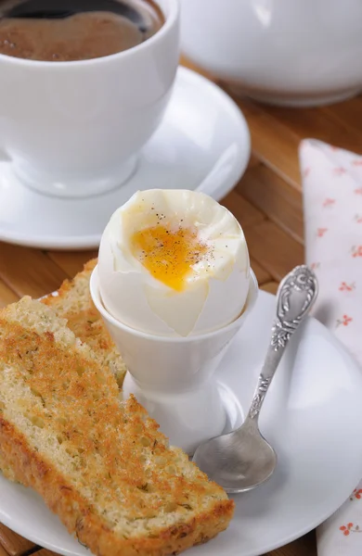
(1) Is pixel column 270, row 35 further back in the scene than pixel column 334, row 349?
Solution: yes
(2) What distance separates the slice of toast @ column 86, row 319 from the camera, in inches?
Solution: About 16.9 in from the camera.
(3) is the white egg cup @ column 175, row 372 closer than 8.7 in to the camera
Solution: no
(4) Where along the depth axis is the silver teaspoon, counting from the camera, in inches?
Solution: Looks like 15.6 in.
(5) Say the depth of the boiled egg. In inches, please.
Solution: About 15.1 in from the camera.
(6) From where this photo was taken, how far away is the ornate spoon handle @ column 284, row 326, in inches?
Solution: Roughly 17.0 in from the viewpoint.
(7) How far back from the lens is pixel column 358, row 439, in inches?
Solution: Roughly 15.7 in.
